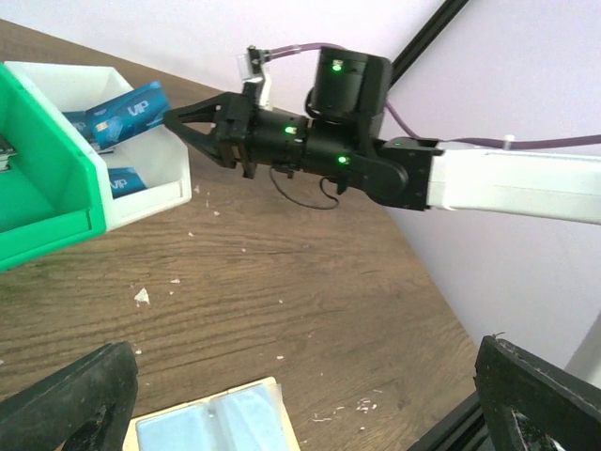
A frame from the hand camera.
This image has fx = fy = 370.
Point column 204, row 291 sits 42.1 centimetres from the camera.
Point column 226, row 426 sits 33.7 centimetres from the camera.
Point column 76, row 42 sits 56.6 centimetres from the camera.
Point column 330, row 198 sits 73.9 centimetres from the camera.
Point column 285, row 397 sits 40.0 centimetres from the camera.
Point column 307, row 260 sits 57.2 centimetres from the camera.
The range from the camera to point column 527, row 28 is 72.1 centimetres.
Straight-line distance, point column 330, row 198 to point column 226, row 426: 48.5 centimetres.
